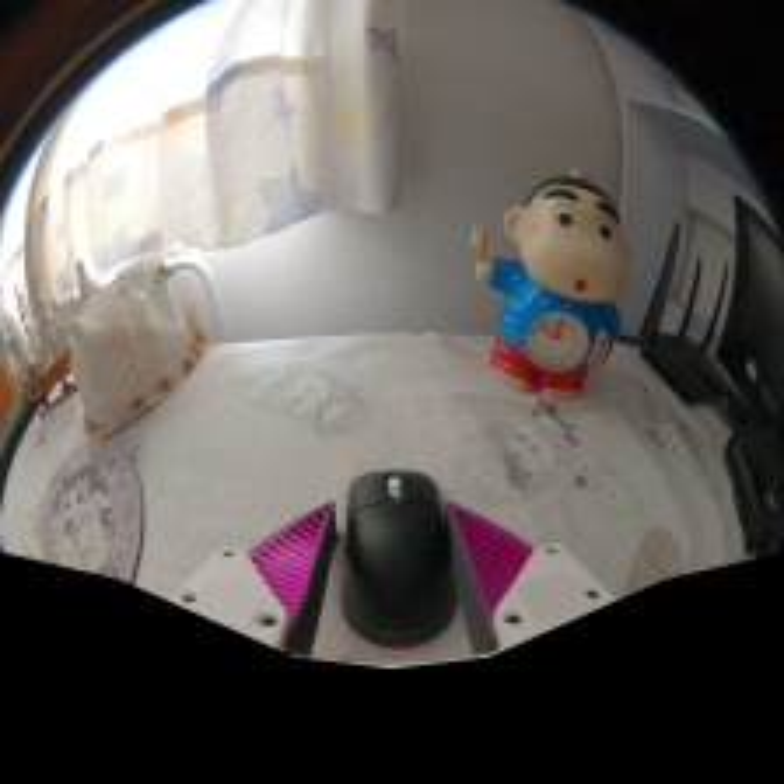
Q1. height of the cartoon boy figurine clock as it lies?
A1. Roughly 0.208 m.

